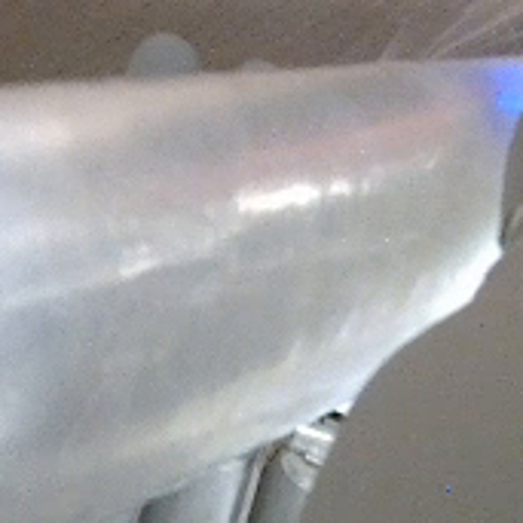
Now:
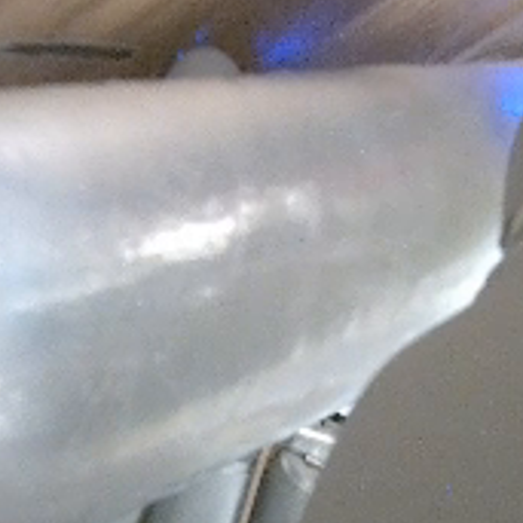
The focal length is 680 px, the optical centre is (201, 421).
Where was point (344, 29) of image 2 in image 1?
out of view
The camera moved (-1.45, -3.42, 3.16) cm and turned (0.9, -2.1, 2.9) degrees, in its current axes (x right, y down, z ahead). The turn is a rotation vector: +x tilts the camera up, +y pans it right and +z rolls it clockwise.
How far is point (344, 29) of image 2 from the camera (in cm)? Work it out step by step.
Match in image 1: out of view, so can't triangulate
Depth by eye ≈ 13.3 cm
